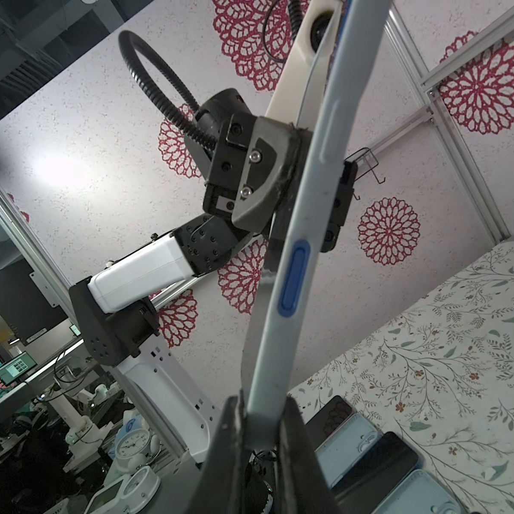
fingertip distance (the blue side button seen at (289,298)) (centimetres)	4
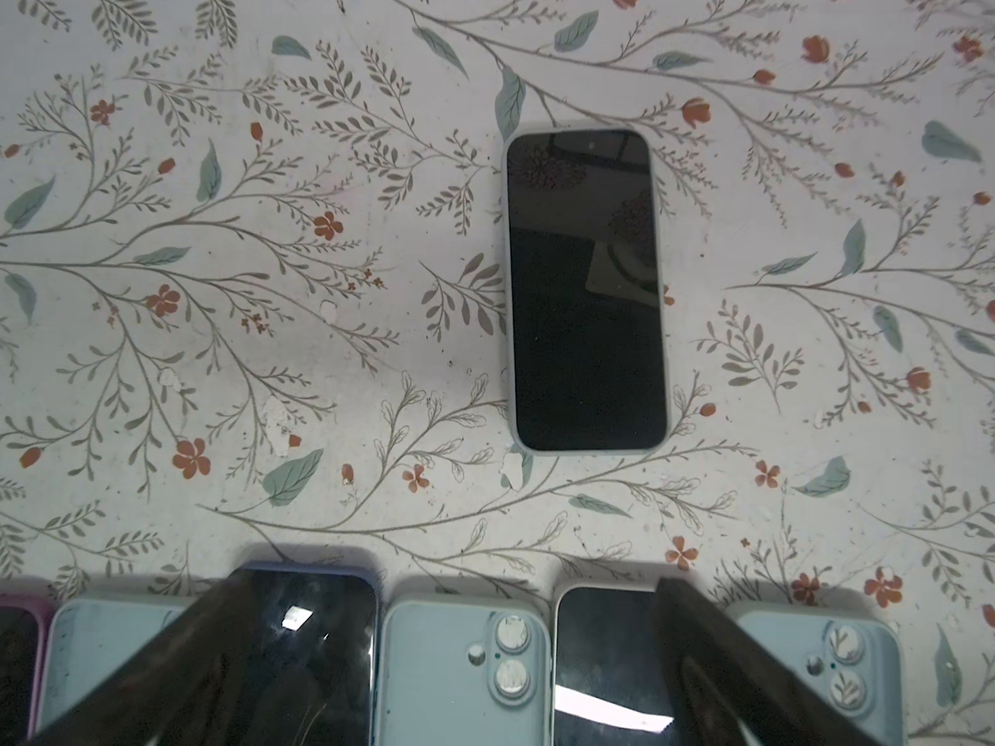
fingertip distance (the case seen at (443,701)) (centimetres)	14
